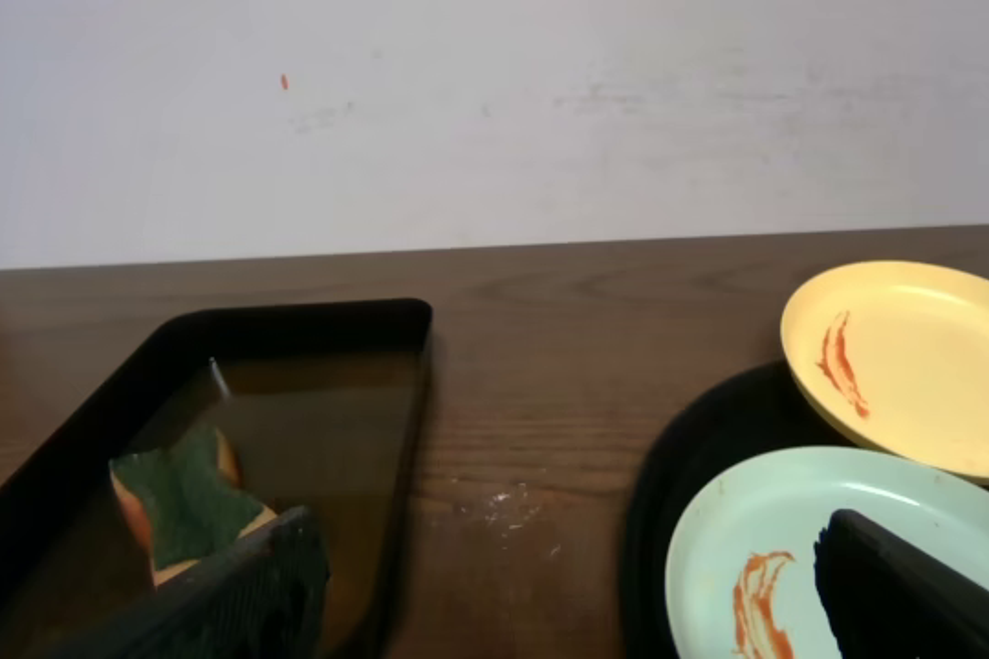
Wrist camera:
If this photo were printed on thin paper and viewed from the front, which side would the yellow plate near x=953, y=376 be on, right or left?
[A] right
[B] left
A
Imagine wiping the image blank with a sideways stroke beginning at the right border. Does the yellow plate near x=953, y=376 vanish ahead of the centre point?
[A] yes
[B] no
A
